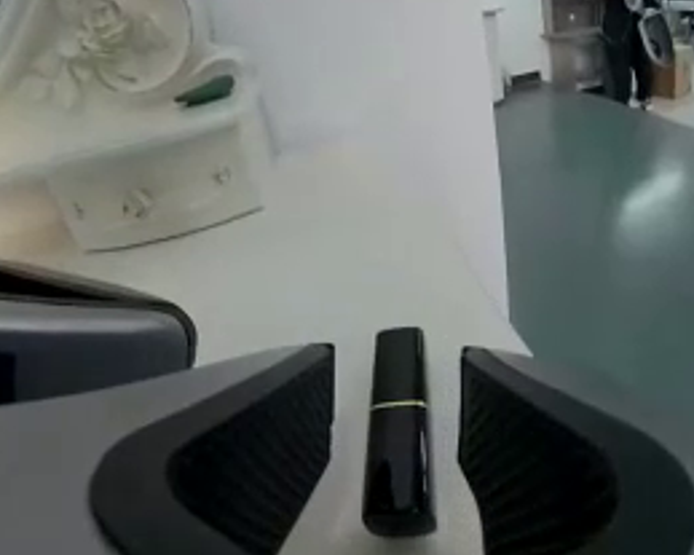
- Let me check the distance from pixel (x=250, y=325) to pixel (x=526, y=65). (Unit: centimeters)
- approx. 364.8 centimetres
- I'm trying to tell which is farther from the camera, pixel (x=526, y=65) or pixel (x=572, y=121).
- pixel (x=526, y=65)
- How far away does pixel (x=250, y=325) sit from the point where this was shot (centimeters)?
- approx. 22.4 centimetres
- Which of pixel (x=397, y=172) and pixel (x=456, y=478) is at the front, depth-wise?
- pixel (x=456, y=478)
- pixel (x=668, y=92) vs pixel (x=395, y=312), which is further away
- pixel (x=668, y=92)
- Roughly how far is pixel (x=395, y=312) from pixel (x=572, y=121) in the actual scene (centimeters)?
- approx. 277.3 centimetres
